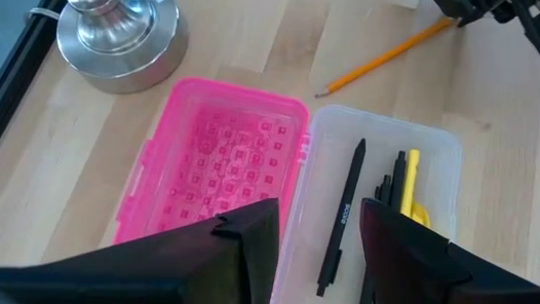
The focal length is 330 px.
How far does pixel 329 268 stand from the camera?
289 millimetres

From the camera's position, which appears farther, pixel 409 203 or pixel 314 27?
pixel 314 27

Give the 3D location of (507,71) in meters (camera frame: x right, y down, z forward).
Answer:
(0.252, -0.085, 0.343)

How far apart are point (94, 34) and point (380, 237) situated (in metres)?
0.341

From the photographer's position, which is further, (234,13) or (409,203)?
(234,13)

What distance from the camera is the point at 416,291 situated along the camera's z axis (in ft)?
0.222

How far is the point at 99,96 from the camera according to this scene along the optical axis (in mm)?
359

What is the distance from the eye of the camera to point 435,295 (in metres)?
0.060

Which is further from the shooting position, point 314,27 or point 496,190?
point 314,27

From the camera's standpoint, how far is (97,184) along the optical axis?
0.329 metres

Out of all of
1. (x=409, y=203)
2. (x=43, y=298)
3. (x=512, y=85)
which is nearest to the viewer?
(x=43, y=298)

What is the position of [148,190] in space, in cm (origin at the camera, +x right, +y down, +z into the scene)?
(-11.4, 3.6, 31.3)

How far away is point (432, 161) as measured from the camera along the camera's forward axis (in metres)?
0.317

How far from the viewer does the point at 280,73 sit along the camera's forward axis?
1.167 ft

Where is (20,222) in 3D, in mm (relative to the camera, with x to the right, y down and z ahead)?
(-240, 68, 322)

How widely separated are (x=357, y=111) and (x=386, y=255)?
0.890ft

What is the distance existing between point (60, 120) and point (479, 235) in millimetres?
430

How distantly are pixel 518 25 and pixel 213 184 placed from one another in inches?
14.75

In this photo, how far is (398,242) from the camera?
0.074m

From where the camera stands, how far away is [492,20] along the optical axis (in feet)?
1.189

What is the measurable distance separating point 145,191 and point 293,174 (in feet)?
0.456

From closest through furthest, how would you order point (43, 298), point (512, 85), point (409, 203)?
1. point (43, 298)
2. point (409, 203)
3. point (512, 85)

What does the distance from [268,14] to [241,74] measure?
8.1 cm
